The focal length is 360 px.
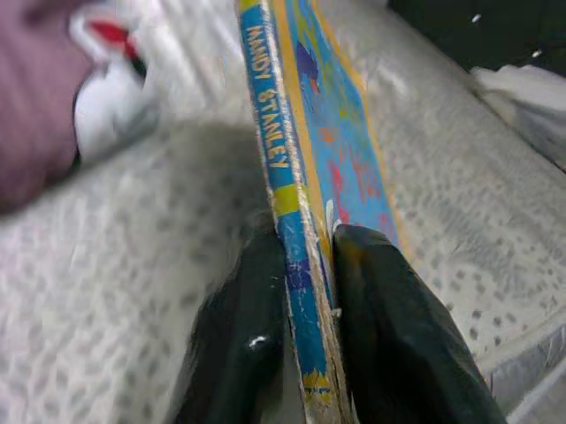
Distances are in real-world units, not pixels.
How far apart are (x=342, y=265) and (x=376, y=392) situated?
0.03 metres

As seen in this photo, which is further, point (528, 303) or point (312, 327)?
point (528, 303)

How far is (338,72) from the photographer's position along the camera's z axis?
0.694ft

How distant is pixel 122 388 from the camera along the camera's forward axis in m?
0.12

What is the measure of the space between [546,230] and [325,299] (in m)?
0.38

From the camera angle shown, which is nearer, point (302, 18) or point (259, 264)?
point (259, 264)

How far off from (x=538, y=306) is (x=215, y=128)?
0.24 meters

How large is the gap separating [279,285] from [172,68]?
20.5 cm

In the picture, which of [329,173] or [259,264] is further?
[329,173]

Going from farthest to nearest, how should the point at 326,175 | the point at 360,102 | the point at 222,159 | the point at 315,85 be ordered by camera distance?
1. the point at 360,102
2. the point at 222,159
3. the point at 315,85
4. the point at 326,175

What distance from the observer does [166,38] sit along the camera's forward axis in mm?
252

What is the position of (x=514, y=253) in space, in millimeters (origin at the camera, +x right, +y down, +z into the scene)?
(180, 35, 280)

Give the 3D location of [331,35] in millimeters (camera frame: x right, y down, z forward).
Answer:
(29, -108, 222)

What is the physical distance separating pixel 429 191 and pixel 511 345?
127mm

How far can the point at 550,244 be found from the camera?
0.33 m

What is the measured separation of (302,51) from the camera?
0.402ft

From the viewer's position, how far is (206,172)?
7.29 inches

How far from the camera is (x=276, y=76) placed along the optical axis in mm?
85

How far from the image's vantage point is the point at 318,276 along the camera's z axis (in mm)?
72

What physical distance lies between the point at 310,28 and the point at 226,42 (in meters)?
0.16

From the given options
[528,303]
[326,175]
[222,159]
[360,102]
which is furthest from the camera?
[360,102]

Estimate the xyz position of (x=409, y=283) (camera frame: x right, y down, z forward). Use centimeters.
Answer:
(2.3, 1.4, 6.7)

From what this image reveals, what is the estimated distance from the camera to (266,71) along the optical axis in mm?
86
